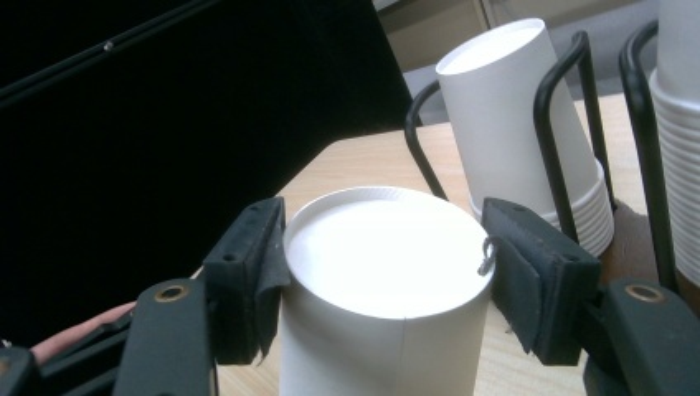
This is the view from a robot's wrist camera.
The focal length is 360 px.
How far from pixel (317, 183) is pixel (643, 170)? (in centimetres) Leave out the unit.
42.3
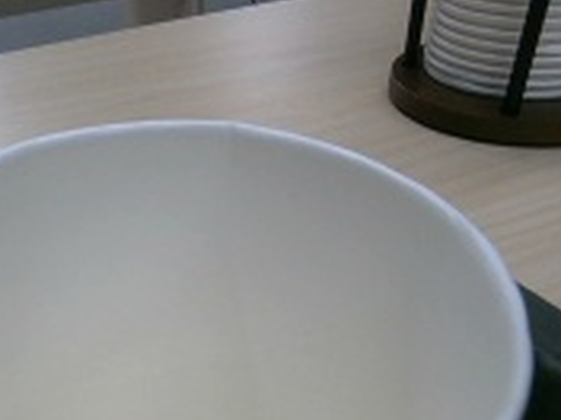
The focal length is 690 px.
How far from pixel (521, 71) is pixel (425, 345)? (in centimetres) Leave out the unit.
24.2
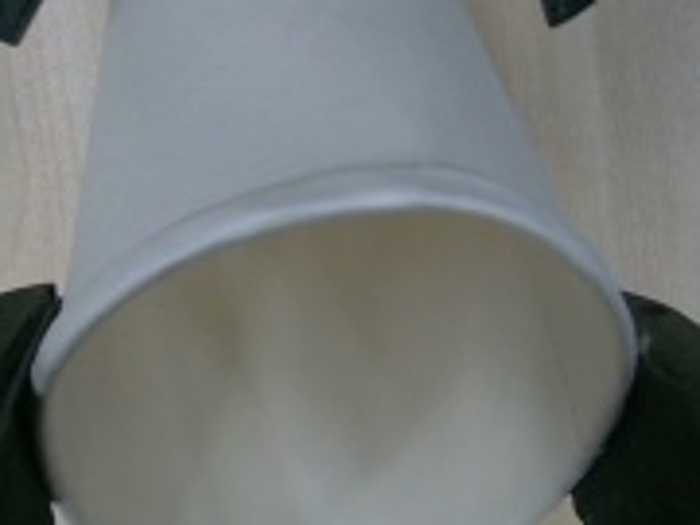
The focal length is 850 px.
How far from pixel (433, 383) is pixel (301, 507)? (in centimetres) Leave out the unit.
1.8
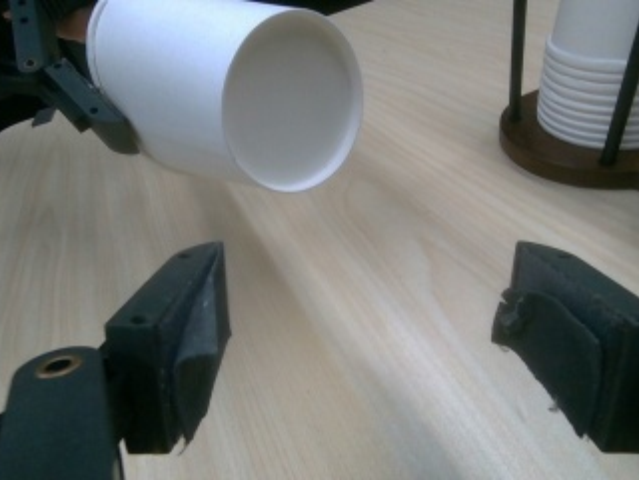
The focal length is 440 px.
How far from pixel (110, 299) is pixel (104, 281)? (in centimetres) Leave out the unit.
1.7
